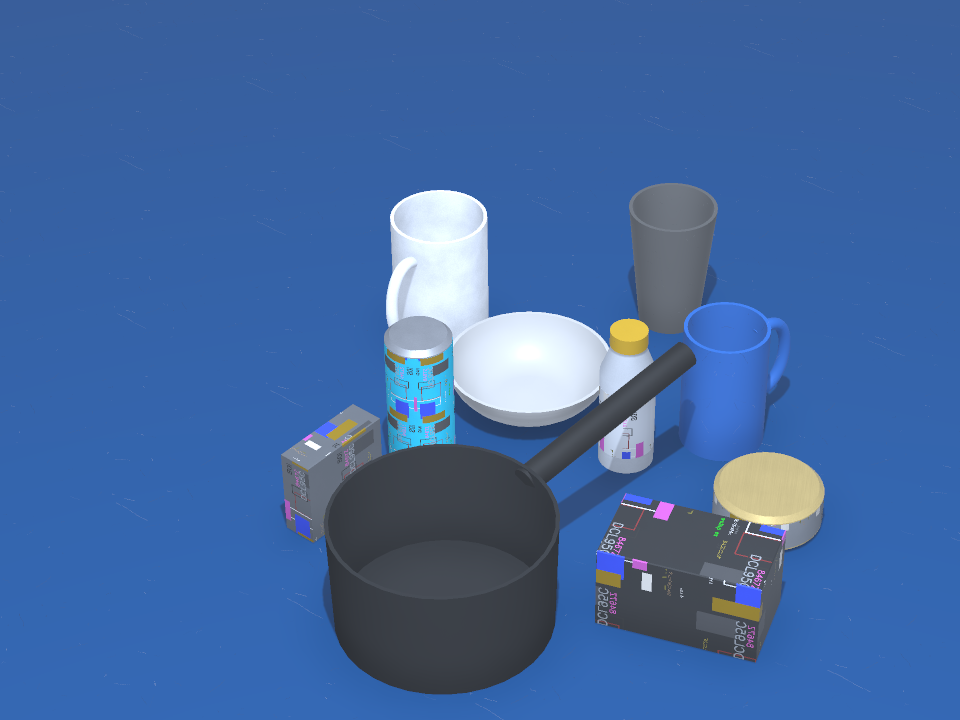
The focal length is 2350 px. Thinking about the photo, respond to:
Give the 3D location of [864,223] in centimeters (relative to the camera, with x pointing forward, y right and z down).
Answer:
(215.5, 35.2, -12.5)

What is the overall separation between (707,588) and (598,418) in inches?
6.42

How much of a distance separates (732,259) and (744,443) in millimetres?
280

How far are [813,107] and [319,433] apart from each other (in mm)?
750

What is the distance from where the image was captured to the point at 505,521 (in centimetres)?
178.0

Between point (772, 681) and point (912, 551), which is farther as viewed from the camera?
point (912, 551)

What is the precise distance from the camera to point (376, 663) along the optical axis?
5.530 ft

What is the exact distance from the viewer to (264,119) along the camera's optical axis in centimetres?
231.5

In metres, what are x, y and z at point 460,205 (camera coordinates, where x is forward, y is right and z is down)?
(2.002, -0.017, -0.131)

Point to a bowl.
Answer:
[528,367]

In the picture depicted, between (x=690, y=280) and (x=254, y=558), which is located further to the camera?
(x=690, y=280)

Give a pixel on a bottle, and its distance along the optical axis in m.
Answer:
(616,372), 1.823 m

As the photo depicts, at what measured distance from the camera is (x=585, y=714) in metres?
1.67

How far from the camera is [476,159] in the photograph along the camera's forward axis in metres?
2.25

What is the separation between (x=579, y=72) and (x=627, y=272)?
354 millimetres

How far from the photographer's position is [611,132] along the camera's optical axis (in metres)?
2.29

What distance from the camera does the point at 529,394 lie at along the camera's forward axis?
6.408 ft

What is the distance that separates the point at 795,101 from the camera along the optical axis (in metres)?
2.33
